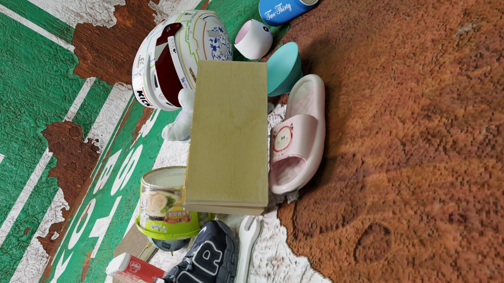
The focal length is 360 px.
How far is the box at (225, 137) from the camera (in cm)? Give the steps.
Opposite edges: (231, 61), (225, 213)
Actual span across the line of sight ≈ 25.0 cm
Span in the image = √((231 - 225)² + (213 - 61)²) = 152 px
Distance from the camera = focal length × actual span / span in the image = 360 × 25.0 / 152 = 59.2 cm
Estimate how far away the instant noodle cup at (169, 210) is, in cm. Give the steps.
Opposite edges: (135, 218), (213, 218)
Actual span across the line of sight ≈ 14.4 cm
Span in the image = 213 - 135 = 78 px
Distance from the camera = focal length × actual span / span in the image = 360 × 14.4 / 78 = 66.5 cm
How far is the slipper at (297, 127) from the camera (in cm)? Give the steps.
Opposite edges: (300, 79), (297, 190)
Actual span across the line of sight ≈ 17.5 cm
Span in the image = √((300 - 297)² + (190 - 79)²) = 111 px
Distance from the camera = focal length × actual span / span in the image = 360 × 17.5 / 111 = 56.8 cm
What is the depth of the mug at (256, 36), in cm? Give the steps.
Opposite edges: (264, 24), (243, 56)
Actual span across the line of sight ≈ 9.5 cm
Span in the image = √((264 - 243)² + (56 - 24)²) = 38 px
Distance from the camera = focal length × actual span / span in the image = 360 × 9.5 / 38 = 90.0 cm
